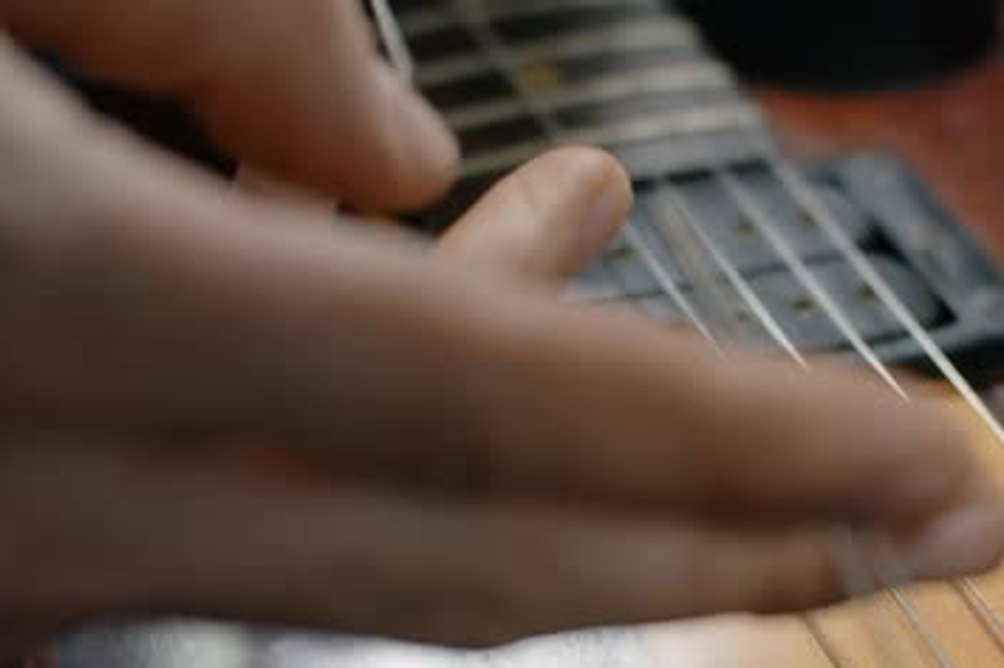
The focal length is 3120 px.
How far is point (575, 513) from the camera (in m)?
0.342
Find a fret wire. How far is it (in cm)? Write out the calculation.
Pixel: (626, 134)
Endpoints: (462, 165), (759, 114)
Apparent size = √((759 − 462)² + (165 − 114)²) = 301 px
True size ≈ 5.3 cm
Distance from the camera = focal length × true size / apparent size = 3120 × 5.3 / 301 = 54.9 cm
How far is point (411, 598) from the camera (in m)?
0.346
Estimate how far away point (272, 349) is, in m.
0.324
